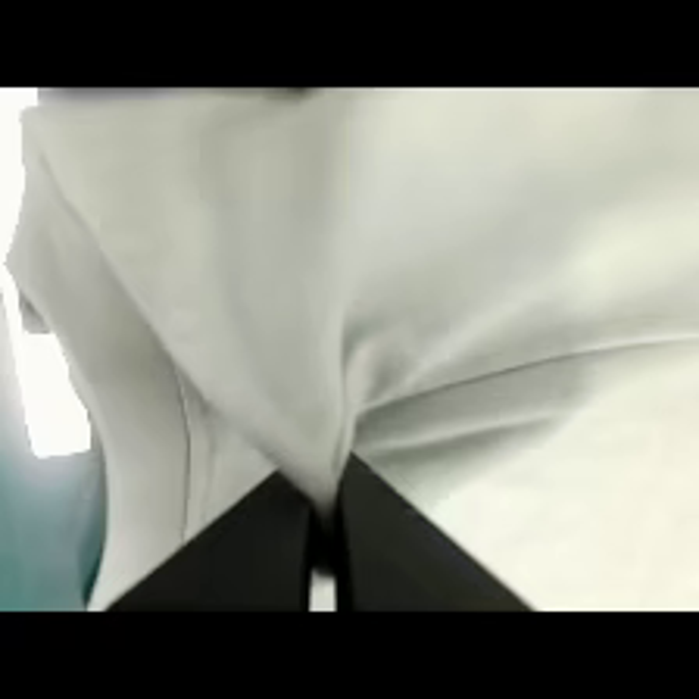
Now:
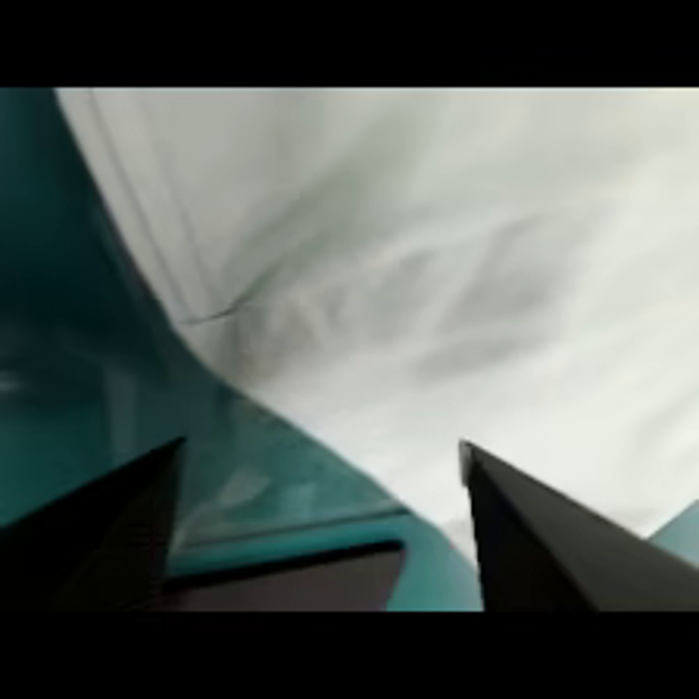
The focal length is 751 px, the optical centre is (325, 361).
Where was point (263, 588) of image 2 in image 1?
out of view
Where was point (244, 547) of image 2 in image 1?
out of view
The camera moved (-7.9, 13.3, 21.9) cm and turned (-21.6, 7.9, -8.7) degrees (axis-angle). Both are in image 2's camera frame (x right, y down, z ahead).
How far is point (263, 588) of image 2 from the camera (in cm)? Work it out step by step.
In image 1: out of view, so can't triangulate
Depth by eye: about 24.4 cm
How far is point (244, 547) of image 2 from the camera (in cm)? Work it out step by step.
In image 1: out of view, so can't triangulate
Depth by eye: about 23.4 cm
